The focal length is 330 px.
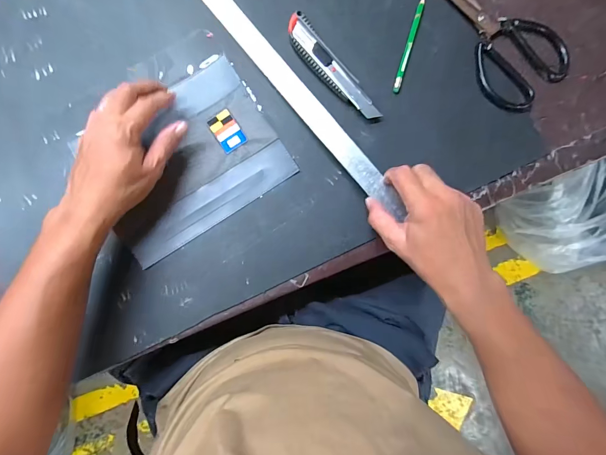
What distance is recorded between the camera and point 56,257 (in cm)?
28.4

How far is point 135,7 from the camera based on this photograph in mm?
406

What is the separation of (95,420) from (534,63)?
1472 millimetres

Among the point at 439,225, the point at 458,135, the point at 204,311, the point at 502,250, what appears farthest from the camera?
the point at 502,250

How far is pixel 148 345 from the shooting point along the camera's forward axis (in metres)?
0.378

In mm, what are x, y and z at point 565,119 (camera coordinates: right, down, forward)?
(352, -145, 450)

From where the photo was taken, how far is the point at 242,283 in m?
0.391

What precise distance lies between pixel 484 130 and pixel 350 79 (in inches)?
7.38

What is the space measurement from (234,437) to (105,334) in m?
0.205

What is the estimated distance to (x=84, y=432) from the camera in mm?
1068

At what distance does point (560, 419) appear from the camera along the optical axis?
0.310 metres

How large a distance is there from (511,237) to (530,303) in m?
0.271

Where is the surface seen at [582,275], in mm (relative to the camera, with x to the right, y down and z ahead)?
(1057, 179, 1302)

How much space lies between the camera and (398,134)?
42.9 cm

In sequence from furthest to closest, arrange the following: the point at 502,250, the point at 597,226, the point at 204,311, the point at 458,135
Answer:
the point at 502,250, the point at 597,226, the point at 458,135, the point at 204,311

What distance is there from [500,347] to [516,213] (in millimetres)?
1020

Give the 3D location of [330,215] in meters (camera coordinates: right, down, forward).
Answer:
(0.032, -0.016, 0.403)

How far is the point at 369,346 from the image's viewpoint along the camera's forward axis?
445mm

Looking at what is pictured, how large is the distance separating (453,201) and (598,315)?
1.405 m

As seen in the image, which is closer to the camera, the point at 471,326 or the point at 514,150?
the point at 471,326

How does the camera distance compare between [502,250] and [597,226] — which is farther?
[502,250]

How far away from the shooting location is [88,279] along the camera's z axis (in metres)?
0.316

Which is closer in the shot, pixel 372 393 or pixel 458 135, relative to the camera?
pixel 372 393
